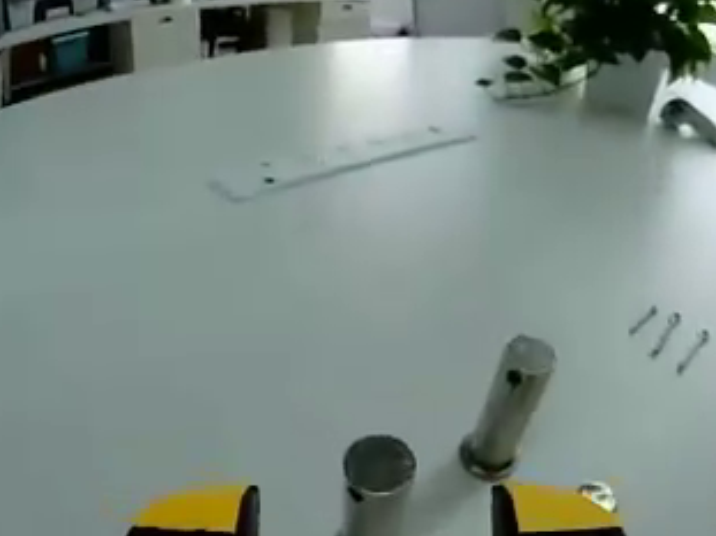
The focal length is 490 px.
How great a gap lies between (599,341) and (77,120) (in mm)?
640

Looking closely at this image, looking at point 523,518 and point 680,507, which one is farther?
point 680,507

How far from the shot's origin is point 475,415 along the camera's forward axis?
0.212 metres

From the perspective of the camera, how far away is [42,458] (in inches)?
6.76

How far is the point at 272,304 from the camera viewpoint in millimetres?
270

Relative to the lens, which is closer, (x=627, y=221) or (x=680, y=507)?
(x=680, y=507)

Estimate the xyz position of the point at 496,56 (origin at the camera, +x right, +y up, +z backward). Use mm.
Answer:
(322, 499, -1041)

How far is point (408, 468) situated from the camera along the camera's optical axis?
0.399 feet

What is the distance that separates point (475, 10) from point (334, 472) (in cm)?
170.7

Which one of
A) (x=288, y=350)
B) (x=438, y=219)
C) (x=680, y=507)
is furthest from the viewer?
(x=438, y=219)

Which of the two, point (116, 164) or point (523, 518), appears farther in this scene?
point (116, 164)

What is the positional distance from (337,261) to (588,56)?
1.908 ft

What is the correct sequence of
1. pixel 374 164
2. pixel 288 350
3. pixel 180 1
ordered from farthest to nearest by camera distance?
1. pixel 180 1
2. pixel 374 164
3. pixel 288 350

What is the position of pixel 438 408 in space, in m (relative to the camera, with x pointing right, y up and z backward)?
(0.037, -0.064, -0.215)

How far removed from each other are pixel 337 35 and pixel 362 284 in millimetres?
3043

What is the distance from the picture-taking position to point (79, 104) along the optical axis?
62.1cm

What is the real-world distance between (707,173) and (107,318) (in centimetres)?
69.3

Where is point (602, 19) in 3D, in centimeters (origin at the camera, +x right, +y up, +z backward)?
(39.4, 40.7, -64.9)

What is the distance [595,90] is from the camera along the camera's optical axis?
0.748 m

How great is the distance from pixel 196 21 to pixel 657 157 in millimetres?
2554

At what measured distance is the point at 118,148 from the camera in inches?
18.25

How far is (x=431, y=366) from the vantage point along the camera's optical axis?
9.33 inches

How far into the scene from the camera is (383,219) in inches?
14.04
